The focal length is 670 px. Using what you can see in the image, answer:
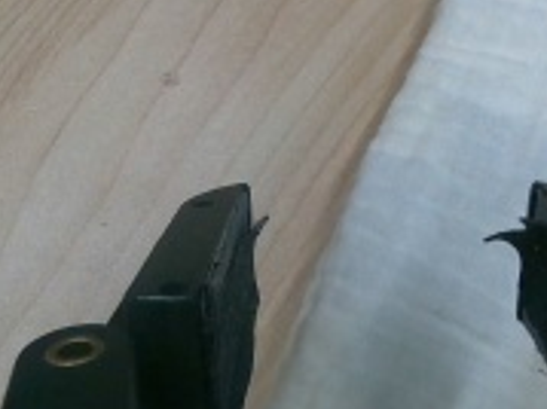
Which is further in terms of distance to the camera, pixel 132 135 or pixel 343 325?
pixel 132 135

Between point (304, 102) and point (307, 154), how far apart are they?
0.049 ft

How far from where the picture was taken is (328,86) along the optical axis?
16.8cm

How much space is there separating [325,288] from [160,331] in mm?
72

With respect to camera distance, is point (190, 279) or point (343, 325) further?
point (343, 325)

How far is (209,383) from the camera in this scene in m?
0.076

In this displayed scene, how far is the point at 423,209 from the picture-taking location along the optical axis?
152 millimetres

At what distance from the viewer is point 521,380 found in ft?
0.440

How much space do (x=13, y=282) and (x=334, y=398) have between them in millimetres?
71

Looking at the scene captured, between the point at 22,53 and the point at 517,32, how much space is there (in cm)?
12.7

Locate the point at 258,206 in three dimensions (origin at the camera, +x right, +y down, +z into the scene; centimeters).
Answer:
(-0.3, 0.1, 15.3)

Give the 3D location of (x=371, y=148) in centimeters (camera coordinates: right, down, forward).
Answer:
(2.4, -1.3, 16.0)

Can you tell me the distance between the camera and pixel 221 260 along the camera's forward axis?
3.38 inches

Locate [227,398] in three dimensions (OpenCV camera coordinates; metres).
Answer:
(-0.006, 0.024, 0.083)

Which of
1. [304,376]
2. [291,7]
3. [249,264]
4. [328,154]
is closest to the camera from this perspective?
[249,264]

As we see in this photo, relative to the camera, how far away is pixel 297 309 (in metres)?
0.141

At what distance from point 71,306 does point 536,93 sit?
0.123 m

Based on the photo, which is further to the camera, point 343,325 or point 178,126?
point 178,126

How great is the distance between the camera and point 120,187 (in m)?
0.155

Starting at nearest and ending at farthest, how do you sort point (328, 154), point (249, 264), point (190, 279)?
point (190, 279)
point (249, 264)
point (328, 154)

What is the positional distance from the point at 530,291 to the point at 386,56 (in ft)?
0.292

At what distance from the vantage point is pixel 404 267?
0.478ft

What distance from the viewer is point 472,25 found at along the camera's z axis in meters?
0.177
